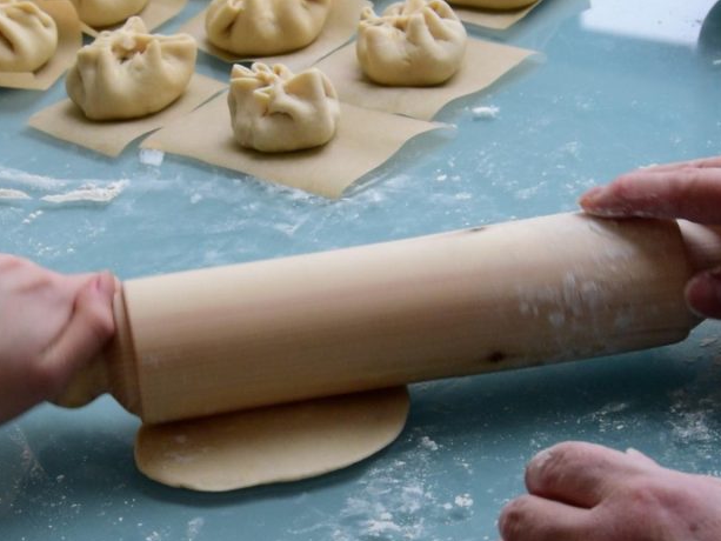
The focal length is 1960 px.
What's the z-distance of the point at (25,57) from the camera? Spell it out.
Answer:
one hundred eleven centimetres
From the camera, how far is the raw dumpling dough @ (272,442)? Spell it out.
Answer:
eighty-four centimetres
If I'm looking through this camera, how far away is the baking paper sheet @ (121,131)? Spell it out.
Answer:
one hundred six centimetres
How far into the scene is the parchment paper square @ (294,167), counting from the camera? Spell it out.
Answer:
one hundred one centimetres
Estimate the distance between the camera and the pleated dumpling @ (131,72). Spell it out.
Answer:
one hundred six centimetres
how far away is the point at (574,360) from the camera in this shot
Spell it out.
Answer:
eighty-six centimetres
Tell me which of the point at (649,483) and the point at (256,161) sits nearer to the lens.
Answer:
the point at (649,483)
